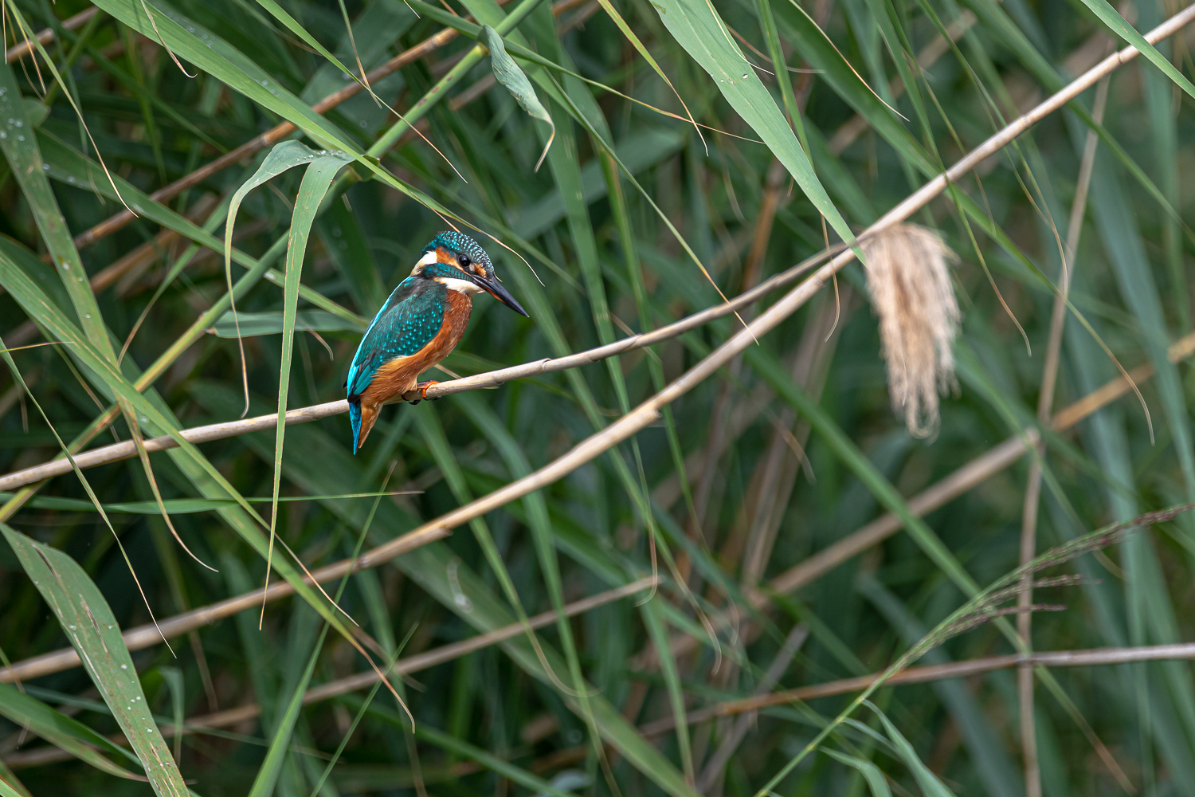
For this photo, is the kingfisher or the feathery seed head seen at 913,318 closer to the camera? kingfisher
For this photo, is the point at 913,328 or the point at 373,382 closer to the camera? point at 373,382
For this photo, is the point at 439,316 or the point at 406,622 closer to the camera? point at 439,316
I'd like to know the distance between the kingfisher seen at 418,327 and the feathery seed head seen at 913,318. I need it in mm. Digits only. 385
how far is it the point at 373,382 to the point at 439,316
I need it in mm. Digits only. 44
